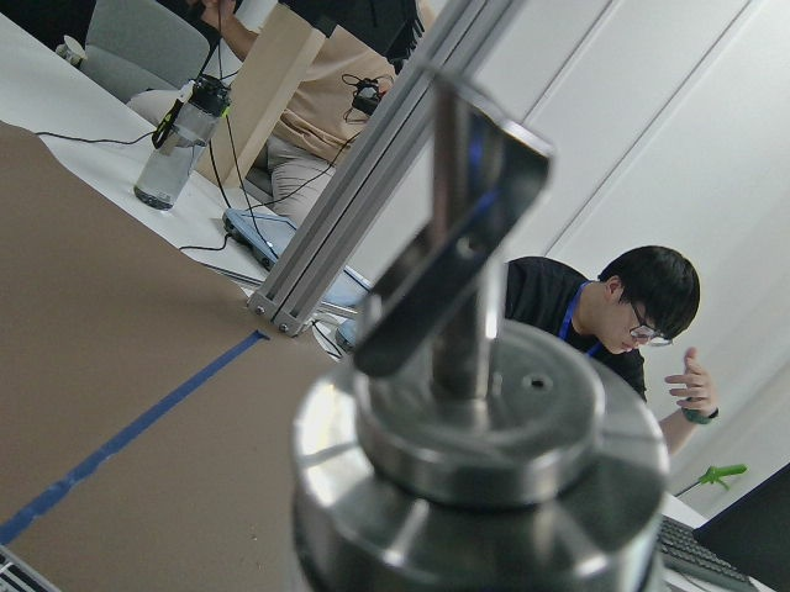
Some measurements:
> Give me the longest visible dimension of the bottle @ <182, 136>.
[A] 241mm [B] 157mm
[A] 241mm
